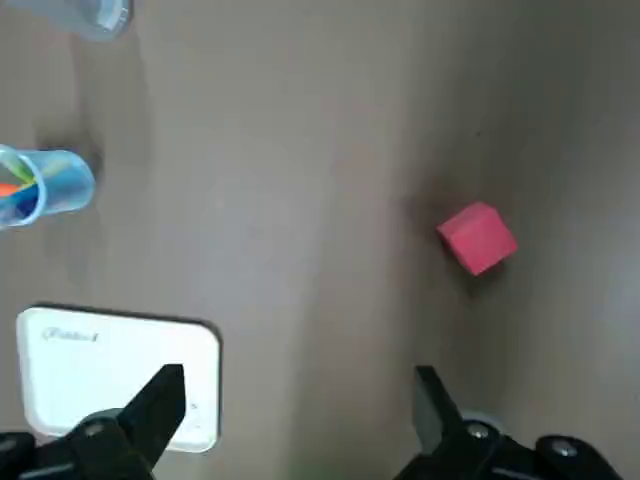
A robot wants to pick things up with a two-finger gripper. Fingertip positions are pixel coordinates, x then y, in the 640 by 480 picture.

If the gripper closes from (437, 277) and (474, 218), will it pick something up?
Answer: No

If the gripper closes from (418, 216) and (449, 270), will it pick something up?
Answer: No

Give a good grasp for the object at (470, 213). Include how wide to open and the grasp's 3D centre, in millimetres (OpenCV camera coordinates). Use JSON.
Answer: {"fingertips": [[446, 257], [504, 218]], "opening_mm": 86, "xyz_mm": [194, -9, 489]}

